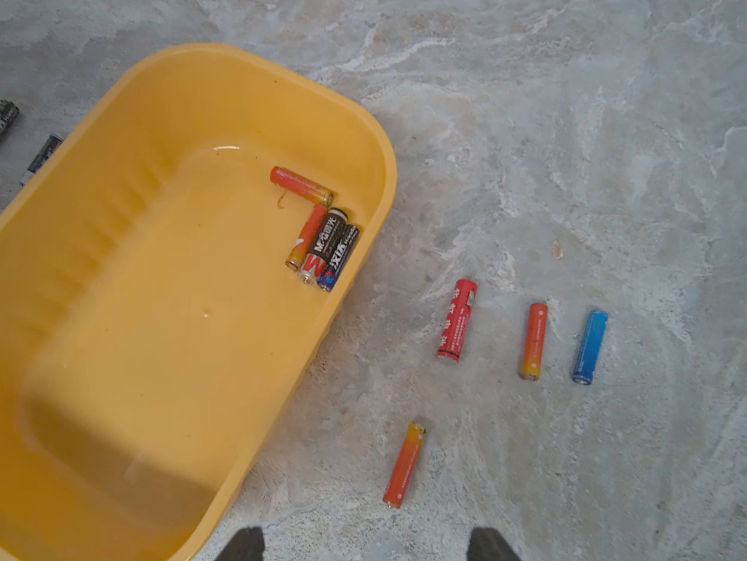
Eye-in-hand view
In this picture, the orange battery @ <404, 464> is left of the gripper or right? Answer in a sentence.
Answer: To bring the tool in line with the orange battery @ <404, 464>, nudge it right.
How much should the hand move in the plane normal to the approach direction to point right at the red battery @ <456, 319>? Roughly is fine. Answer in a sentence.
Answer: The alignment correction needed for the red battery @ <456, 319> in gripper coordinates is 5 cm right and 2 cm down.
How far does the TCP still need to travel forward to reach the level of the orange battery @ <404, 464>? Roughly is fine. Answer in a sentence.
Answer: Measured along the approach axis, the fingertips are short of the orange battery @ <404, 464> by 10 cm.
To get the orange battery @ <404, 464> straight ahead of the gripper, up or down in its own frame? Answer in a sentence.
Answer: In the tool frame, the vertical direction toward the orange battery @ <404, 464> is down.
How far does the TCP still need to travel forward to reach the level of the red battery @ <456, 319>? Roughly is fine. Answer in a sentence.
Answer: The gripper's remaining advance to be level with the red battery @ <456, 319> is 15 cm.
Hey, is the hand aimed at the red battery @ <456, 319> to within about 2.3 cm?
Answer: No
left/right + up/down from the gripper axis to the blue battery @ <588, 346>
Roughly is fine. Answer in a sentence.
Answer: To line the gripper up with the blue battery @ <588, 346> in its own frame, it should move 13 cm right and 4 cm down.
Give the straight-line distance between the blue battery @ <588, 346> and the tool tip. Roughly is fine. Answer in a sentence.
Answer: Measured at the fingertips, my distance to the blue battery @ <588, 346> is 20 cm.
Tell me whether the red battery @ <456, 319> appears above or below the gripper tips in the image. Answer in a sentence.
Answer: The red battery @ <456, 319> appears above the gripper tips in the image.
